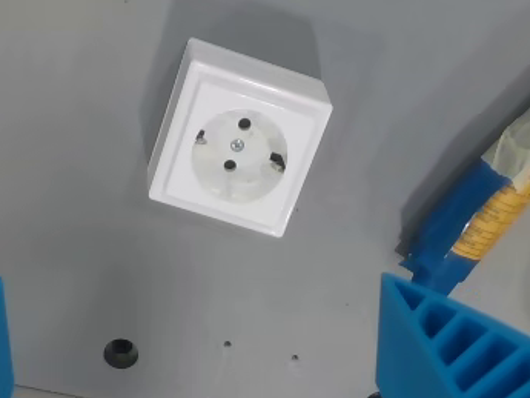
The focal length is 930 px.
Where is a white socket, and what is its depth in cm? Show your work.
Position in the image: (245, 120)
Edges: (213, 216), (264, 63)
Apparent span = sqrt((264 - 213)^2 + (216 - 63)^2) = 161 px
Actual span ≈ 6.9 cm
Depth = focal length * actual span / apparent span = 930 * 6.9 / 161 = 39.9 cm
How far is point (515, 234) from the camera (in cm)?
45.1
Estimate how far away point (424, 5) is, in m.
0.405
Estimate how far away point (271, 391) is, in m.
0.490
